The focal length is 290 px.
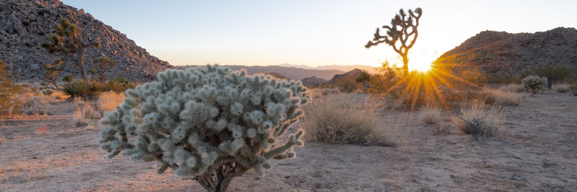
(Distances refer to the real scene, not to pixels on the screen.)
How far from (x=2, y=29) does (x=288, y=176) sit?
52.0 m

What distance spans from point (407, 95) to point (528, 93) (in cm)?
1013

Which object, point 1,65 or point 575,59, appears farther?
point 575,59

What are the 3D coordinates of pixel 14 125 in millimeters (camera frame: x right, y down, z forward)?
(-7758, 832, 8195)

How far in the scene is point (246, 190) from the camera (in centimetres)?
369

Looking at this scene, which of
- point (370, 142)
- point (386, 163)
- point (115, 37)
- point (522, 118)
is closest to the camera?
point (386, 163)

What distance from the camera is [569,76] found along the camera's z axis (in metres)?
21.6

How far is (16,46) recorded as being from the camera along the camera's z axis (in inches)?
1481

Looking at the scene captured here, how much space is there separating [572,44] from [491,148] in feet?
141

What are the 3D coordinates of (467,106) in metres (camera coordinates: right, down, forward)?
(6.56, 0.38, 10.59)

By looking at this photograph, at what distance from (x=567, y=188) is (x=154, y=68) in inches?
1957

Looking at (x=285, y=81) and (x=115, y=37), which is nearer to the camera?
(x=285, y=81)

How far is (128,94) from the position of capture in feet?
9.75

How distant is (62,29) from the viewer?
802 inches

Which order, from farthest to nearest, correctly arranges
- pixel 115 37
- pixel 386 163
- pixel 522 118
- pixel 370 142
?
pixel 115 37 → pixel 522 118 → pixel 370 142 → pixel 386 163

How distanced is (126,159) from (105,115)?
8.53 feet

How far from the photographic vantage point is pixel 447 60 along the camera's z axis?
38.8 feet

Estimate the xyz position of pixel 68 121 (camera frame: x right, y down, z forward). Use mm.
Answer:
(-6950, 806, 9141)

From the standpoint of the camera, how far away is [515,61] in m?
35.6

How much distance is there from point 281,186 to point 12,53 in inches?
1876

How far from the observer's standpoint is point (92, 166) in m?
4.52

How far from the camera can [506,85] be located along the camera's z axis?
2266 centimetres

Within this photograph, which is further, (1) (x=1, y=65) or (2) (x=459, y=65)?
(2) (x=459, y=65)
